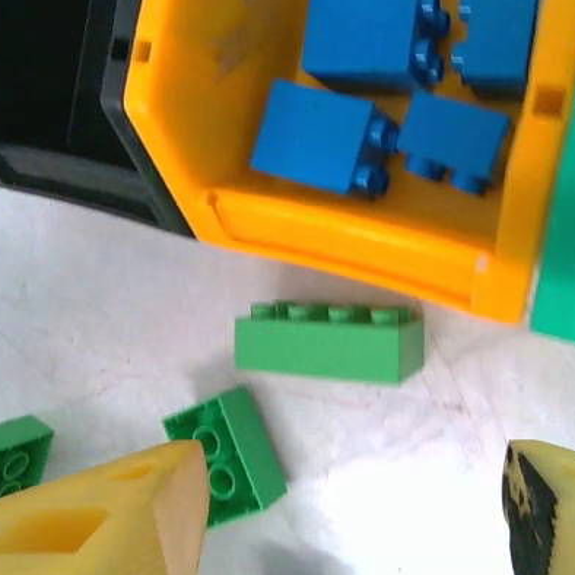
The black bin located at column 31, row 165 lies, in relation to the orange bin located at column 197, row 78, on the left side of it in the image.
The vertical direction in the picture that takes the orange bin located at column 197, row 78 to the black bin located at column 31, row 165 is down.
